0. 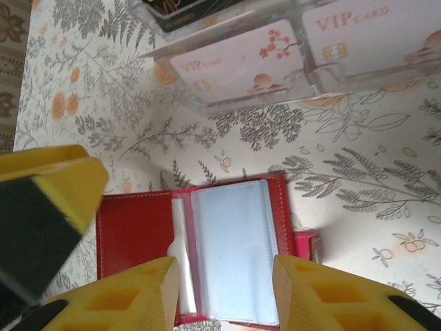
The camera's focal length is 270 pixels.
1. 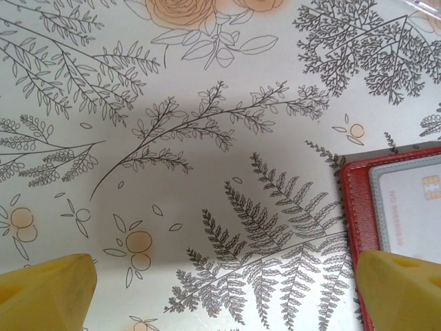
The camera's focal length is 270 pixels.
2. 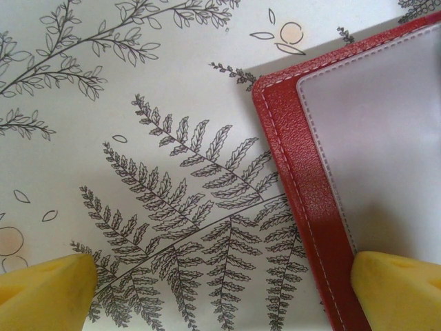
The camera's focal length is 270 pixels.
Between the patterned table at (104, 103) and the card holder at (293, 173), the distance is 69 millimeters.
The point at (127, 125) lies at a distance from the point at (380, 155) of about 86 millimeters.
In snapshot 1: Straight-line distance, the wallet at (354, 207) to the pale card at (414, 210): 29 millimeters.
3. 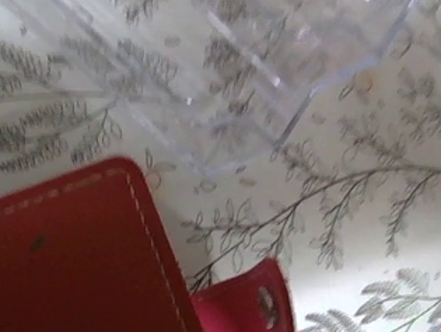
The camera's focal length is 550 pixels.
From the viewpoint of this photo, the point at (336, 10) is 199 millimeters away.
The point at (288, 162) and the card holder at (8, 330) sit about 101 millimeters from each other.
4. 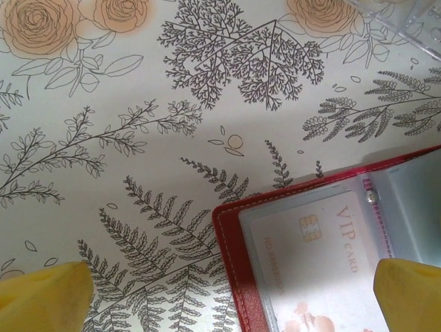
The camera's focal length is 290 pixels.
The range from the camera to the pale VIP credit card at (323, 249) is 137 millimeters.
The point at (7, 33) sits 147 millimeters from the camera.
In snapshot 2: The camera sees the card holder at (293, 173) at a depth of 88 millimeters.
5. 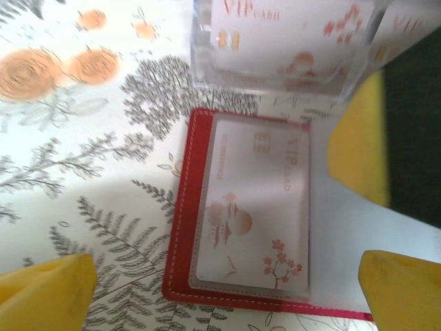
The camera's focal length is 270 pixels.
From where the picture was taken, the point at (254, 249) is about 139 millimeters away.
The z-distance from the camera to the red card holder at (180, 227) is 140 millimeters.
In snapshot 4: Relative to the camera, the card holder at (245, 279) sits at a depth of 137 millimeters.
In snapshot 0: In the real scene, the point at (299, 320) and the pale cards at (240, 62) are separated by 145 millimeters, point to point.
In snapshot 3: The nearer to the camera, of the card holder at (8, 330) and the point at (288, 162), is the card holder at (8, 330).
